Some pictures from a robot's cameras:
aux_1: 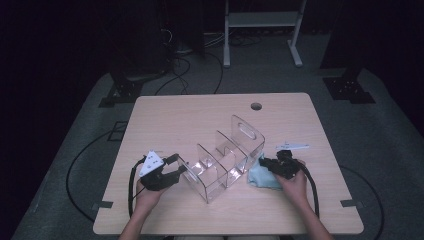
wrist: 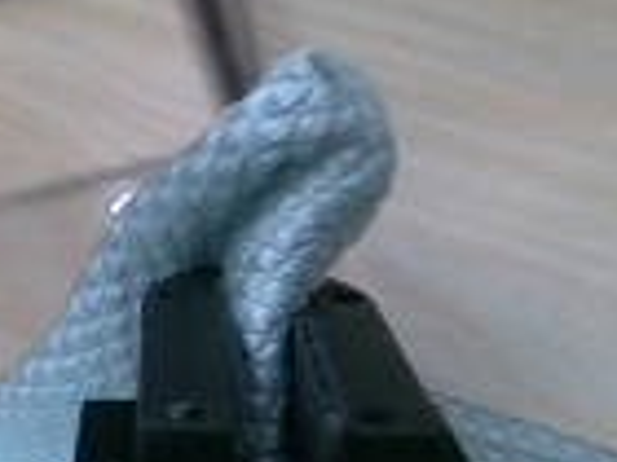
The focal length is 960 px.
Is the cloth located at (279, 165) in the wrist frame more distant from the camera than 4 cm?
yep

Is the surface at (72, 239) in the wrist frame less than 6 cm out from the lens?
nope

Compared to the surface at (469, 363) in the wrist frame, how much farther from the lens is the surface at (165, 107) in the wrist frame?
about 3.7 cm

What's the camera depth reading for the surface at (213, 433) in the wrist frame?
about 7.2 cm

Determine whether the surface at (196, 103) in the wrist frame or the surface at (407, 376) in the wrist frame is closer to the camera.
the surface at (407, 376) in the wrist frame

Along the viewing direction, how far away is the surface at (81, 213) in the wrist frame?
about 15.8 cm

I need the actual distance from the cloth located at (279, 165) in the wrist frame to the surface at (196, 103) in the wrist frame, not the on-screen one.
about 7.5 cm

